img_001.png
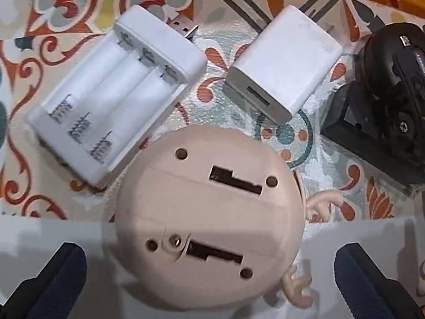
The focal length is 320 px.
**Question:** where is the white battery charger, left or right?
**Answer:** left

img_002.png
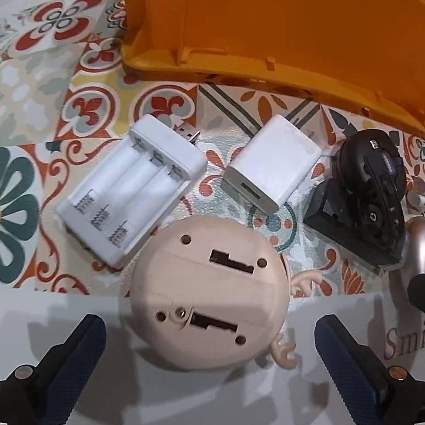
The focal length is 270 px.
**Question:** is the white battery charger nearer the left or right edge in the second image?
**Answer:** left

